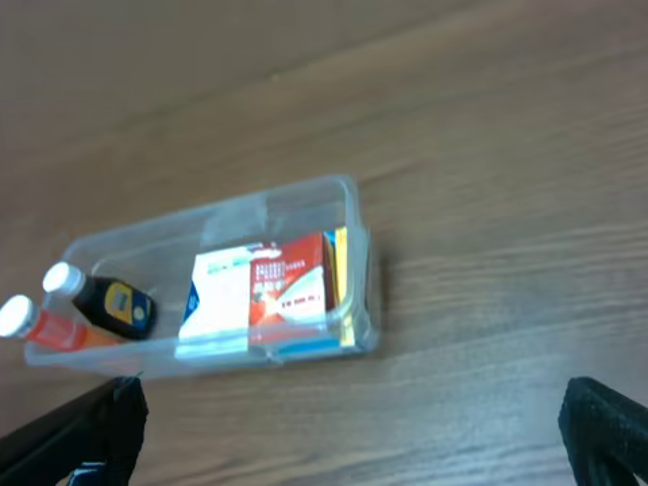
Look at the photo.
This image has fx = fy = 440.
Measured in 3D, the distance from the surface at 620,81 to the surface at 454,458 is 39.5 cm.
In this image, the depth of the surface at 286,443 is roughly 36.7 cm.
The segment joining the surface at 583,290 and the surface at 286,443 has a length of 27.2 cm.
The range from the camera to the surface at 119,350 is 36.5 cm.
